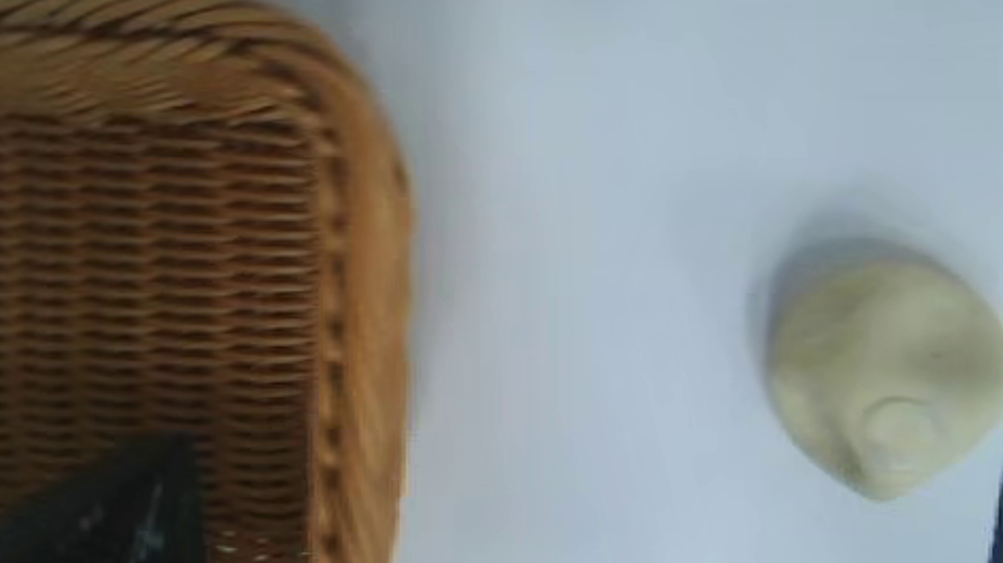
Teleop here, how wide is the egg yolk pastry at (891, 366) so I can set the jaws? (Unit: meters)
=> 0.061 meters
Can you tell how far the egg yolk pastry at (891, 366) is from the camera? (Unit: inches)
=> 10.1 inches
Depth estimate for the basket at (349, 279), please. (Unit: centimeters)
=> 21.8 centimeters
